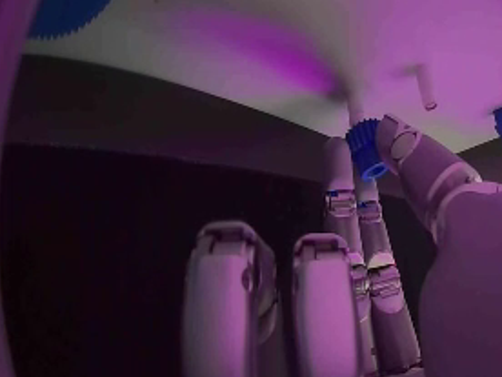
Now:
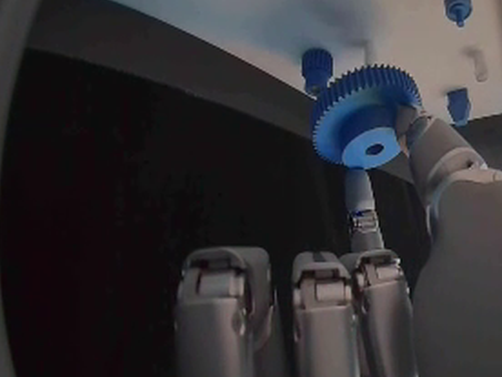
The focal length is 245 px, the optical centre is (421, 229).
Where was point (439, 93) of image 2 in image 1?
[486, 113]
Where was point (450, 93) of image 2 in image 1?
[496, 111]
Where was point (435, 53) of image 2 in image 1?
[494, 72]
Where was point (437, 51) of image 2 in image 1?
[496, 69]
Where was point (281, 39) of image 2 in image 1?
[310, 74]
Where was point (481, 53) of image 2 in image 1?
out of view
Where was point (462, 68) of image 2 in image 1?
out of view
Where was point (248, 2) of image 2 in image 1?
[266, 27]
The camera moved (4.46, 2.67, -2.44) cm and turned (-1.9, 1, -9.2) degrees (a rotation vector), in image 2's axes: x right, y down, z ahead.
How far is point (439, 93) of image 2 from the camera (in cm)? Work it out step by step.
Same point in image 1: (486, 113)
Lens distortion: too large to triangulate
Depth by eye ≈ 21.1 cm
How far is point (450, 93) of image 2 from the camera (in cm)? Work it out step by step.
Same point in image 1: (496, 111)
Lens distortion: too large to triangulate
Depth by eye ≈ 20.8 cm
